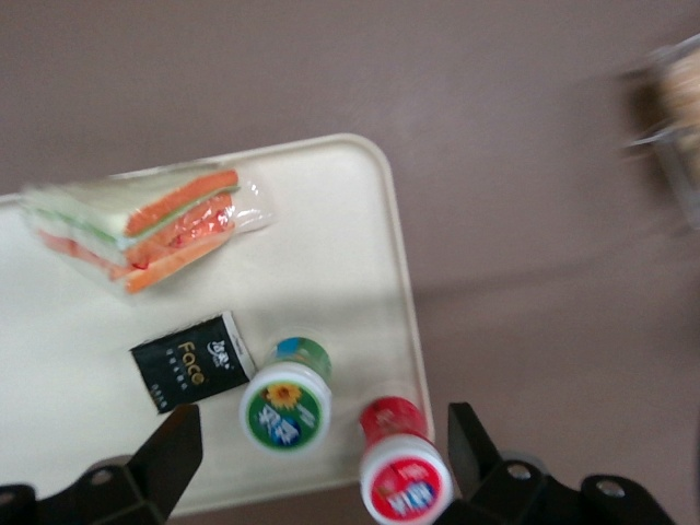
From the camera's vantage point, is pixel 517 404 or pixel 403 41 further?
pixel 517 404

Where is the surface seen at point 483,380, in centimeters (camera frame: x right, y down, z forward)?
(10.3, 9.3, 33.4)

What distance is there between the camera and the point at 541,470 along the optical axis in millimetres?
98

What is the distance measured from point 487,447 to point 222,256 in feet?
0.826

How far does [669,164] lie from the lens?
0.312 m

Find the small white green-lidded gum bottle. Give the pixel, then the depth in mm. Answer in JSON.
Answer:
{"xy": [286, 403], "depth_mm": 258}

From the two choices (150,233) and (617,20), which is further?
(617,20)

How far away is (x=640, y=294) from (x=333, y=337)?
9.60 inches

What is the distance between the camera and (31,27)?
0.297 meters

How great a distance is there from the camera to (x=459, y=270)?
324 millimetres

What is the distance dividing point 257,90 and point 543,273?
256 mm

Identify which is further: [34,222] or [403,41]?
[403,41]

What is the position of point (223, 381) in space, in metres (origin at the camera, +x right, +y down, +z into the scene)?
(-0.096, 0.087, 0.309)

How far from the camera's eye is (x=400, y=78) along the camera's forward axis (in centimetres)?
30.7

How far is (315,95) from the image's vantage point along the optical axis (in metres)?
0.307

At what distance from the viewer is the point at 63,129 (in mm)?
304

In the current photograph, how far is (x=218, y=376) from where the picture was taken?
30.8 cm

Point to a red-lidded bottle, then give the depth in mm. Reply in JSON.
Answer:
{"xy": [405, 476], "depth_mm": 255}

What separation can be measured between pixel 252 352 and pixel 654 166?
13.31 inches
